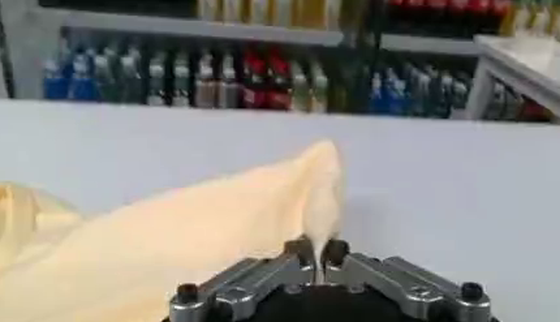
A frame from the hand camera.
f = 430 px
The depth of the spot at x=76, y=184 is 15.2 in.
In the depth comparison of the spot at x=456, y=171 and the spot at x=410, y=111, the closer one is the spot at x=456, y=171.
In terms of distance to the camera, between the spot at x=388, y=248 and the spot at x=550, y=61 the larger belongs to the spot at x=550, y=61.
Relative to the camera, the spot at x=89, y=24 sits at a depth of 45.9 in.
